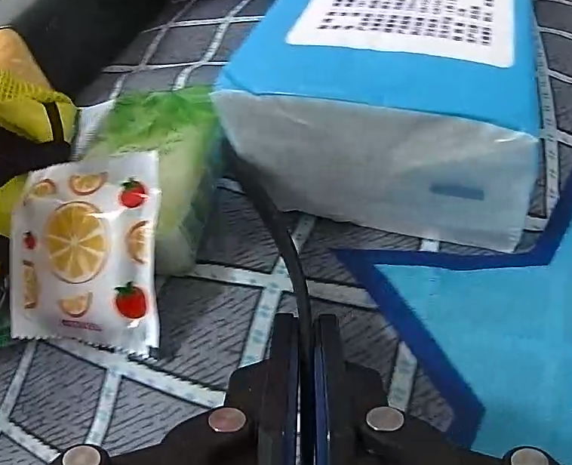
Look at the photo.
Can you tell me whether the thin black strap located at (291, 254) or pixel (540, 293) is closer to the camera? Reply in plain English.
Pixel (540, 293) sits closer.
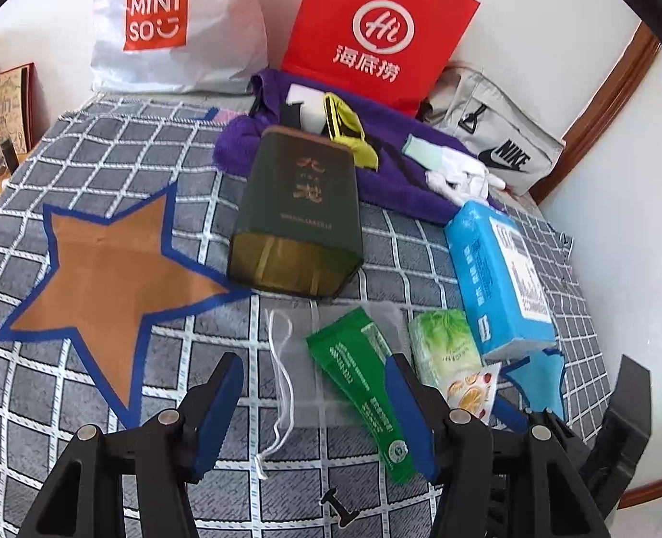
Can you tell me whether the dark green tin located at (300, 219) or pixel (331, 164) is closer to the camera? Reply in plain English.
The dark green tin located at (300, 219) sits closer.
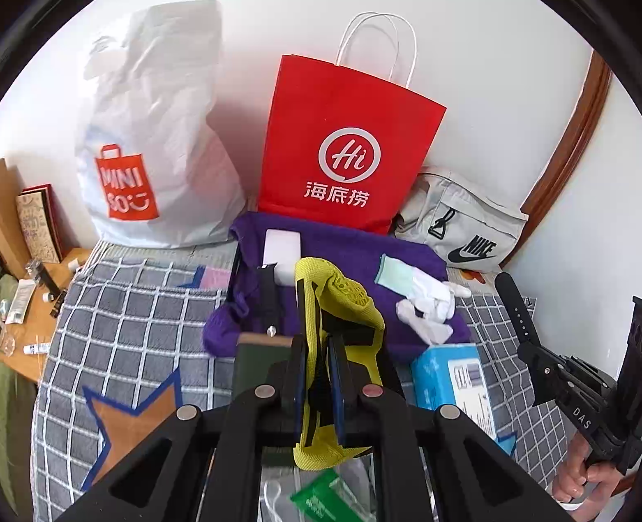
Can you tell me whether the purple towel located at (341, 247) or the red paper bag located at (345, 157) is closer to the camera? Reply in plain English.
The red paper bag sits closer.
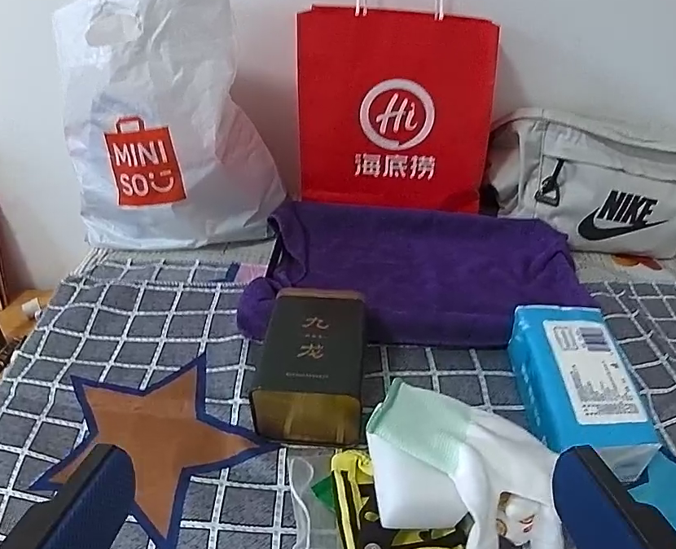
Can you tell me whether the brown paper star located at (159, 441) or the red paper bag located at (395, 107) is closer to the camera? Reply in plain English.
The brown paper star sits closer.
